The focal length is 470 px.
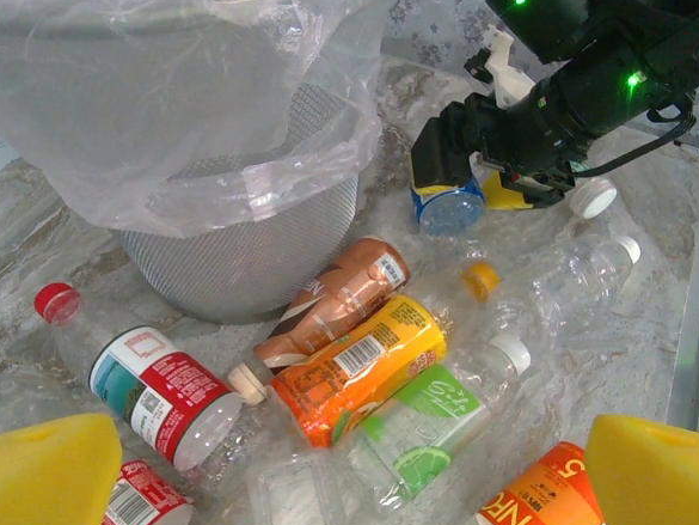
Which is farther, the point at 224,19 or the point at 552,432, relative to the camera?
the point at 552,432

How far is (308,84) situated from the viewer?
0.720ft

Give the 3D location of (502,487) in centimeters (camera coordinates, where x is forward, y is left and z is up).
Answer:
(33.4, -11.0, -16.1)

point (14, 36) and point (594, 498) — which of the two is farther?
point (594, 498)

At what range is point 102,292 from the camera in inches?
16.97

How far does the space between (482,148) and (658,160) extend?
310mm

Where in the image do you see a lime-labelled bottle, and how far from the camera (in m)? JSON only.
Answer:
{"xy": [435, 414], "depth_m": 0.306}

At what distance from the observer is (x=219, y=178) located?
0.817 feet

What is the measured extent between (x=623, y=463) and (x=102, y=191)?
23.3cm

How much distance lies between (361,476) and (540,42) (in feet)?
0.98

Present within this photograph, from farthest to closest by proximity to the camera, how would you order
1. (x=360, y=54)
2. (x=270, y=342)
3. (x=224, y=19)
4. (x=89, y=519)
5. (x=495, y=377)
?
(x=270, y=342) > (x=495, y=377) > (x=360, y=54) > (x=224, y=19) > (x=89, y=519)

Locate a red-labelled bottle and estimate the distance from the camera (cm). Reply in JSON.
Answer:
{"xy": [154, 390], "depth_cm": 31.1}

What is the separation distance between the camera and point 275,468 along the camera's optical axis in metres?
0.34

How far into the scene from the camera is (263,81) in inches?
7.28

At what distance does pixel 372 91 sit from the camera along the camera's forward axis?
0.911 ft

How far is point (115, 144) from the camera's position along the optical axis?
21.0 cm

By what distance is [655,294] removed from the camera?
428 mm

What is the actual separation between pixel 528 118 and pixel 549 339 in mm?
184

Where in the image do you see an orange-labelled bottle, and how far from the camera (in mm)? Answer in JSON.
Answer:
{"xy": [357, 360], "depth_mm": 326}

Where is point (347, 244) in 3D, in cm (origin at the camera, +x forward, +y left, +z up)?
(42.1, 0.2, 1.6)
